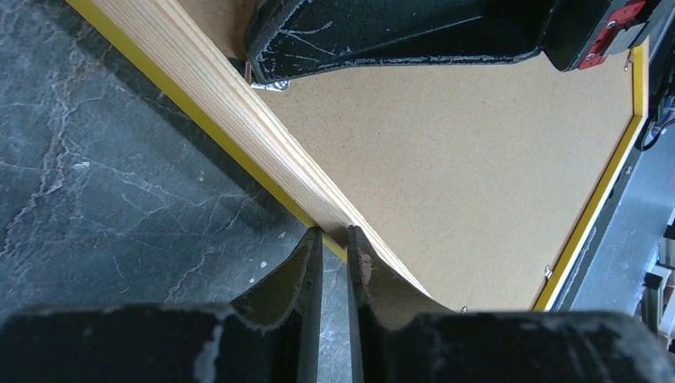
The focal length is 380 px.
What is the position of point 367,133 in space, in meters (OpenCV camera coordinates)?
(0.013, -0.025, 0.162)

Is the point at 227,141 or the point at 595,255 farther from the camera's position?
the point at 595,255

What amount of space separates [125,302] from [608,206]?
50.2 cm

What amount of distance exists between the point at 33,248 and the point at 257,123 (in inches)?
2.71

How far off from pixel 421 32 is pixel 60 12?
0.093 meters

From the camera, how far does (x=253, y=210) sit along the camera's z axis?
0.466ft

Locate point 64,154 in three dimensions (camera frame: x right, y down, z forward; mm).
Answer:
(-73, -10, 101)

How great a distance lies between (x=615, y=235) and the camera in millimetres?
506

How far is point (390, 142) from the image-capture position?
17.2 centimetres

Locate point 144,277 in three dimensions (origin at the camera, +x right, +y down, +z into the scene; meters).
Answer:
(-0.062, 0.028, 0.122)

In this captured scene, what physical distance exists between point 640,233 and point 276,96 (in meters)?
0.712

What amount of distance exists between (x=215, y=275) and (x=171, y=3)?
8.9 centimetres

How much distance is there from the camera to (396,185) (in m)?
0.183

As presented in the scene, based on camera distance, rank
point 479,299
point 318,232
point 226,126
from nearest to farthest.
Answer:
point 226,126, point 318,232, point 479,299

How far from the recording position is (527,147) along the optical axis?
261 millimetres

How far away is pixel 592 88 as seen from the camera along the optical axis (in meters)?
0.314

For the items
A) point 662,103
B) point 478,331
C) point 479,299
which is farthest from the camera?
point 662,103

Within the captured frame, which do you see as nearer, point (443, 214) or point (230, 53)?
point (230, 53)

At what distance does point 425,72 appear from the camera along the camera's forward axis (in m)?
0.177

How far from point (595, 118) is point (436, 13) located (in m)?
0.307

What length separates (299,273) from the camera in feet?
0.309

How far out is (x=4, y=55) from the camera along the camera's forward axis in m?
0.089
